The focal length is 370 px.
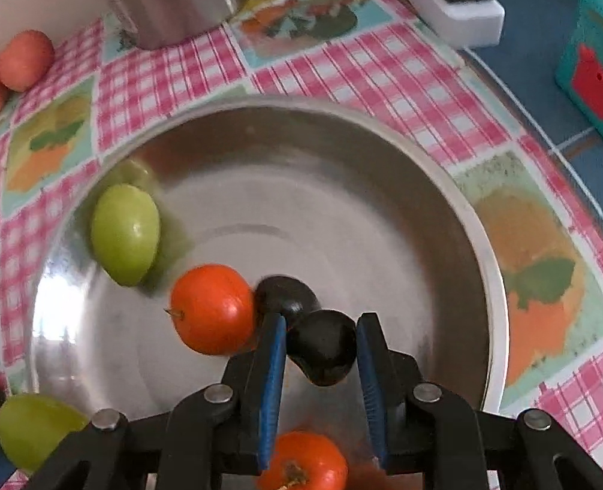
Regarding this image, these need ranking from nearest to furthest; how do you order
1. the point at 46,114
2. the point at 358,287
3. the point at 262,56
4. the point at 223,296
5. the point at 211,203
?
the point at 223,296 → the point at 358,287 → the point at 211,203 → the point at 262,56 → the point at 46,114

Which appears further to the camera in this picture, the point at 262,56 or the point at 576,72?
the point at 262,56

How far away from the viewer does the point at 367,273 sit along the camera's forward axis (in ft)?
0.556

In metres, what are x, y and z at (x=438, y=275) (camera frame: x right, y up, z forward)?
(0.059, -0.014, 0.150)

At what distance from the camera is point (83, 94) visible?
26.9 cm

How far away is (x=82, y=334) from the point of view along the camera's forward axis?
180mm

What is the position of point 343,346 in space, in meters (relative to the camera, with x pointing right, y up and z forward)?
(0.014, -0.035, 0.123)

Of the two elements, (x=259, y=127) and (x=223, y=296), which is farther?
(x=259, y=127)

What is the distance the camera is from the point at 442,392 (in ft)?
0.260

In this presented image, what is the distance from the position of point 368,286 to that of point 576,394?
0.387 ft

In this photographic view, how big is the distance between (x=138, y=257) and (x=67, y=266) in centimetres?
5.2

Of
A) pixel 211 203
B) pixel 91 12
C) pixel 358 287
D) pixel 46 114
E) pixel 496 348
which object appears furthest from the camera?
pixel 91 12

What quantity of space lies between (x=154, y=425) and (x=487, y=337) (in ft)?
0.371

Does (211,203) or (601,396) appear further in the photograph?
(211,203)

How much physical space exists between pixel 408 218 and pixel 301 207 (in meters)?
0.055

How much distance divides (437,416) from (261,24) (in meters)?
0.288

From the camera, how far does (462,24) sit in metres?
0.195

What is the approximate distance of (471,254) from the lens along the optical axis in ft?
0.436

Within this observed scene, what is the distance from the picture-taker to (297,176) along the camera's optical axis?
191 mm

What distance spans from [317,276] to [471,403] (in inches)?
3.59

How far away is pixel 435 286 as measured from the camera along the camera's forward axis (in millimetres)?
152

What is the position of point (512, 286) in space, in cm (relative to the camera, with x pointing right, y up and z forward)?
(10.0, -2.0, 15.4)

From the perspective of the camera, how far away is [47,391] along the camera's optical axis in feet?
0.490
